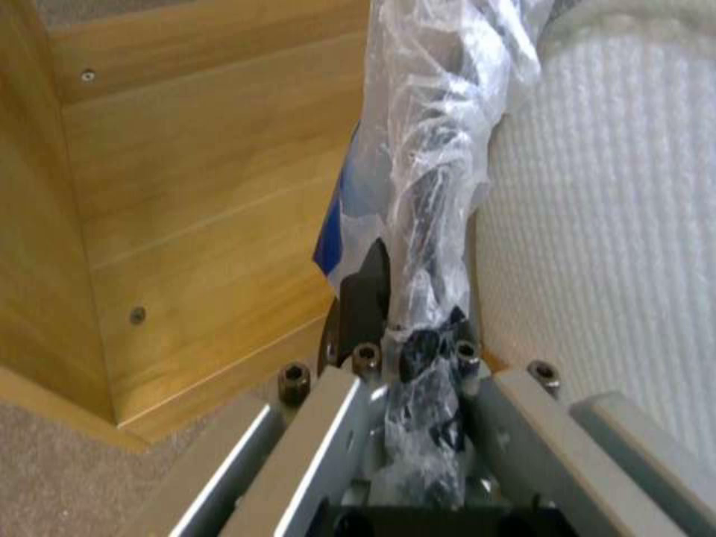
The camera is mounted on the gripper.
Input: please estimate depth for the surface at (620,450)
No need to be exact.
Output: Roughly 8 centimeters from the viewpoint.
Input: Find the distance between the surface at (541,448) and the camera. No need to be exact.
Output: 8 centimeters or so.
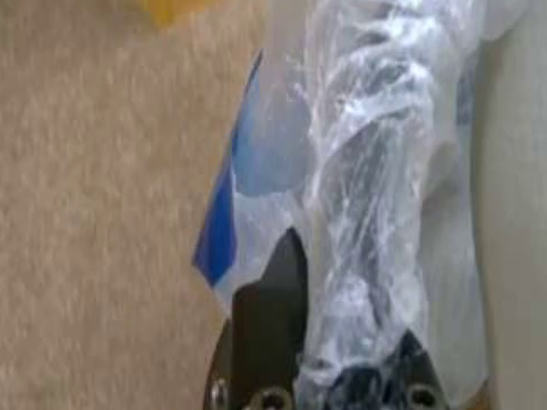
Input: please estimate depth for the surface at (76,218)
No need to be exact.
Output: Roughly 47 centimeters from the viewpoint.
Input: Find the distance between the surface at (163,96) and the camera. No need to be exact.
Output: 55 centimeters or so.
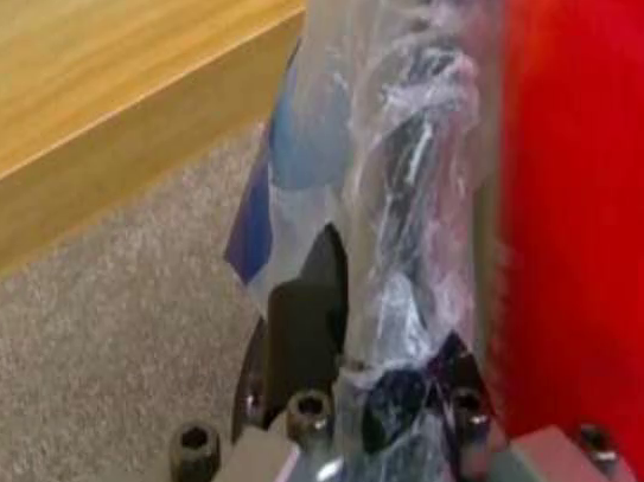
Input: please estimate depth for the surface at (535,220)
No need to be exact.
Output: Roughly 13 centimeters from the viewpoint.
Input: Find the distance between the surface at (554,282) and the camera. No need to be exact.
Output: 13 centimeters or so.
